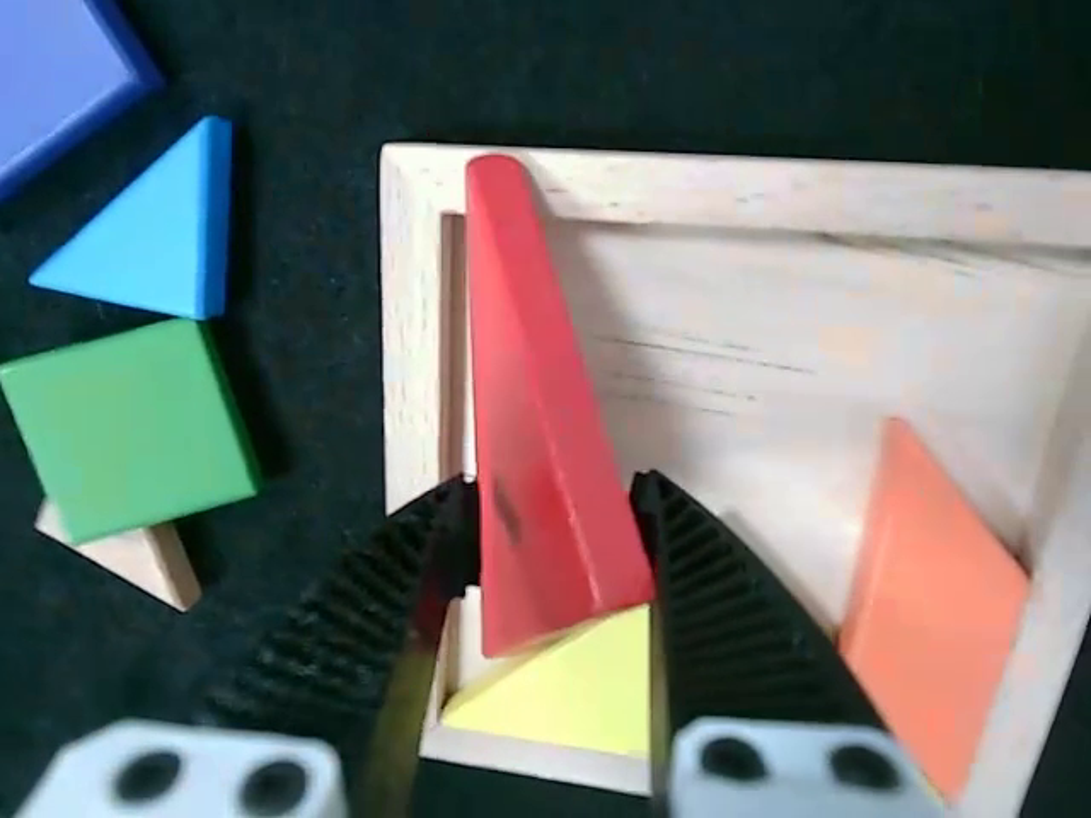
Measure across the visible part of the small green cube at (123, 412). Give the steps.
Actual size ≈ 3.4 cm
Endpoints: (102, 340), (156, 522)
Size in pixels = sqrt((156 - 102)^2 + (522 - 340)^2) = 190 px
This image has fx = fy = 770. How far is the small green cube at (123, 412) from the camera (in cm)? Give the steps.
Distance from the camera = focal length * actual size / size in pixels = 770 * 3.4 / 190 = 13.8 cm
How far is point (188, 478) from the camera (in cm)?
14.2
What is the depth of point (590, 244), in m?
0.131
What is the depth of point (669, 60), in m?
0.122
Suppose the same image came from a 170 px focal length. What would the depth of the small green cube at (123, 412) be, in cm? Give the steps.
Distance from the camera = focal length * actual size / size in pixels = 170 * 3.4 / 190 = 3.0 cm
